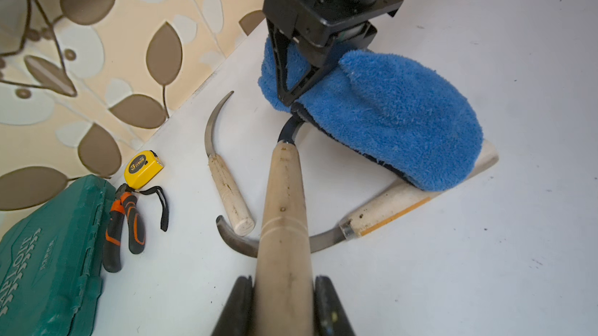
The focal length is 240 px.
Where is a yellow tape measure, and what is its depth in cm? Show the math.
Pixel: (145, 166)
Opposite edges: (127, 182), (156, 155)
Size in the image = √((156 − 127)² + (182 − 155)²) = 40 px
True size ≈ 6.1 cm
Depth = focal length × true size / size in the image = 240 × 6.1 / 40 = 36.6 cm
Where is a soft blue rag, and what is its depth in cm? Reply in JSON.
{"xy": [382, 104], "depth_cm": 17.3}
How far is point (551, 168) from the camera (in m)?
0.184
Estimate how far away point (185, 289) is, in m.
0.263
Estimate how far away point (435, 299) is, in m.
0.171
